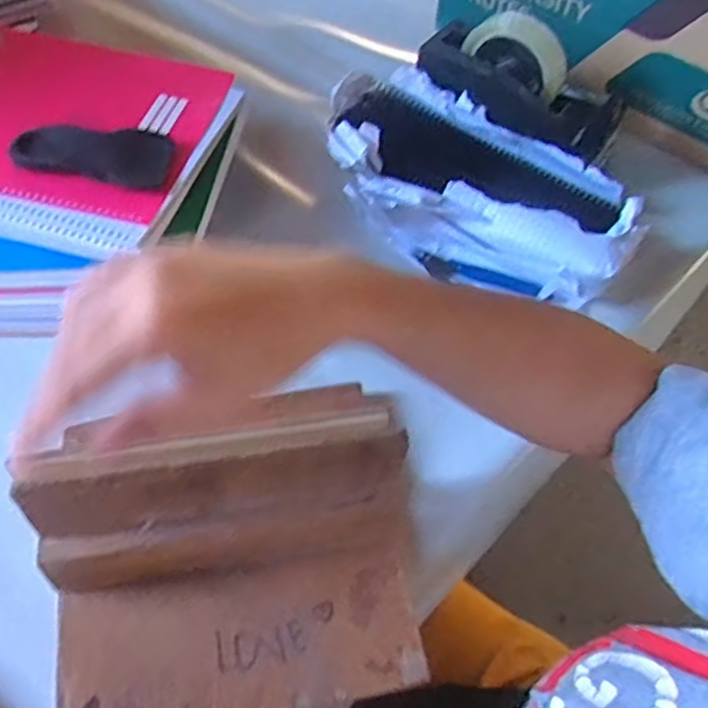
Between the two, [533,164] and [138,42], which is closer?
[533,164]

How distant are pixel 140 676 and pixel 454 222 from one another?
42.3 cm

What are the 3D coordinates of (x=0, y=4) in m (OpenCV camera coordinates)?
(-0.357, -0.352, 0.655)

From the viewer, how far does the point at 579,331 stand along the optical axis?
35.3 cm

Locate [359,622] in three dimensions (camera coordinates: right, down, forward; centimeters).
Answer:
(0.2, 15.8, 43.9)

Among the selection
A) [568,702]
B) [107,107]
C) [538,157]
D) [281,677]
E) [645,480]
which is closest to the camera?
[568,702]

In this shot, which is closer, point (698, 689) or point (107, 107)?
point (698, 689)

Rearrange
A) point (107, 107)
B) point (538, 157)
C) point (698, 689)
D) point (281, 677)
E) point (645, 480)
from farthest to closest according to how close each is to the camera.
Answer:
1. point (538, 157)
2. point (107, 107)
3. point (281, 677)
4. point (645, 480)
5. point (698, 689)

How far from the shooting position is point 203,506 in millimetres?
408

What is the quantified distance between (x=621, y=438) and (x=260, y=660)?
0.781 ft

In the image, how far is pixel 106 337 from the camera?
0.828ft

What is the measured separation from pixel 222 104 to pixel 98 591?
38.4 centimetres

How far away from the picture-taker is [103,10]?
74.2cm

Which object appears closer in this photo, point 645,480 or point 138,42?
point 645,480

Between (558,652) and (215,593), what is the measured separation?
32.6 cm

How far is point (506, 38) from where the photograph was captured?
2.070 feet

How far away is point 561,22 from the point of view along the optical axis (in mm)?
708

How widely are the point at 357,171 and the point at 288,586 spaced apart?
14.18 inches

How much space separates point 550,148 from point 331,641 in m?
0.46

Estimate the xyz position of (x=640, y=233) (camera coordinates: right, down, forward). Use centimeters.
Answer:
(24.7, -10.6, 60.7)

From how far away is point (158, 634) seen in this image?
0.42 m

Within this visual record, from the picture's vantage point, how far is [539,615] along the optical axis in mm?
1248

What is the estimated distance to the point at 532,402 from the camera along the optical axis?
1.167 feet
